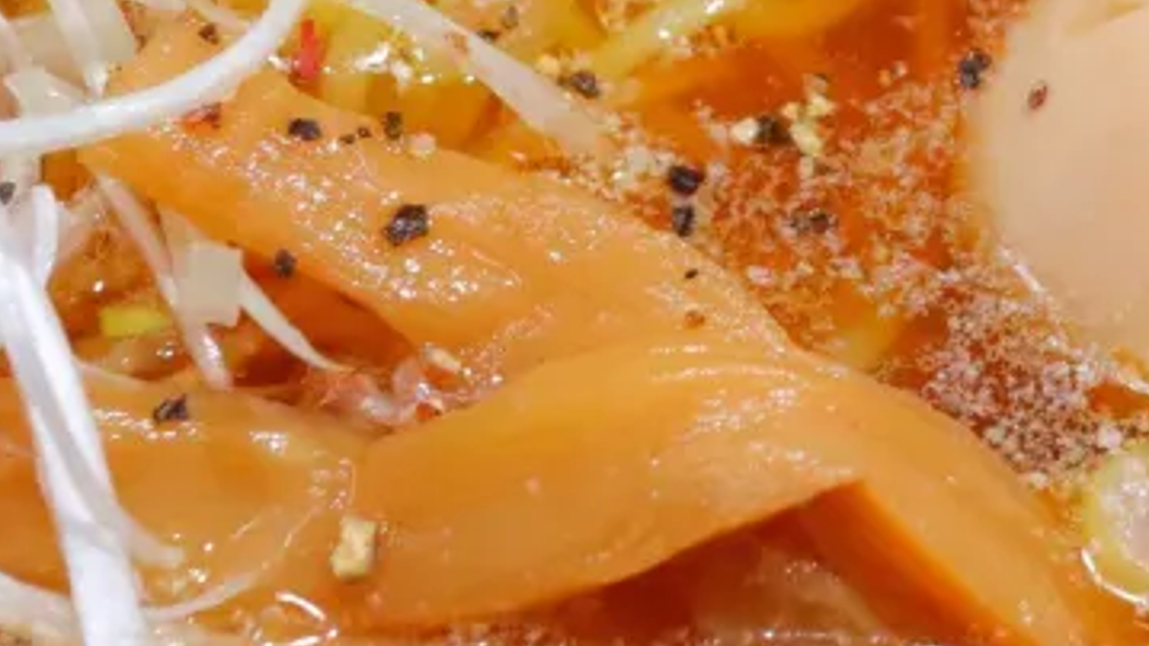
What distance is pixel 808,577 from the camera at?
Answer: Around 21.8 centimetres.
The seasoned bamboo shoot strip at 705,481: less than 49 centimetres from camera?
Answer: Yes.
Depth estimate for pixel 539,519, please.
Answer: Around 21.3 centimetres.
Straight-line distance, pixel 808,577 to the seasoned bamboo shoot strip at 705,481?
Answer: Around 1.0 centimetres.
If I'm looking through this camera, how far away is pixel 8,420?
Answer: Around 22.2 centimetres.
